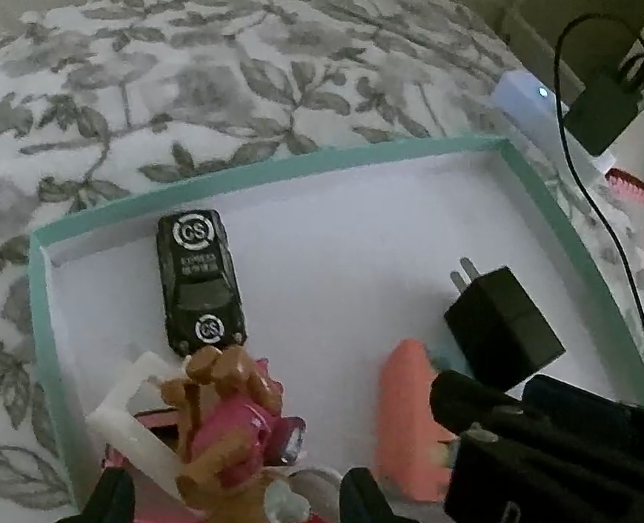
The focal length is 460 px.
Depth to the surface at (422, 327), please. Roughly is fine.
22 centimeters
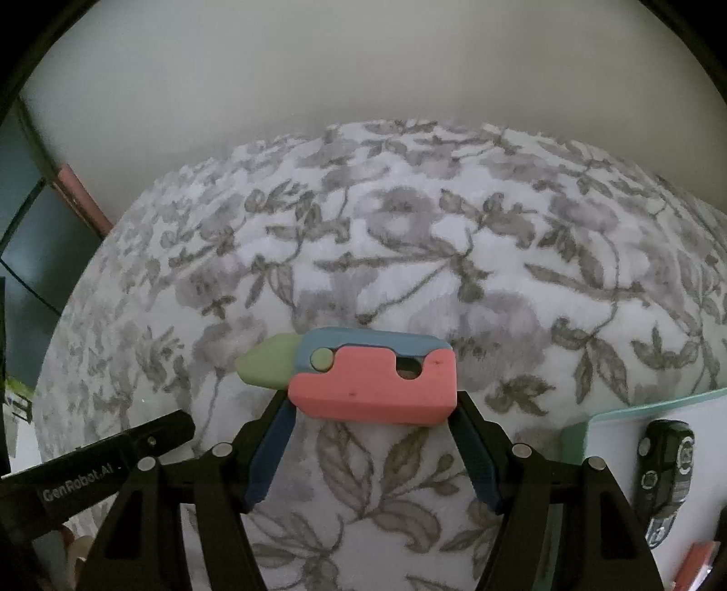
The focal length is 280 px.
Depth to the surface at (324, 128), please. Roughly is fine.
33 centimeters
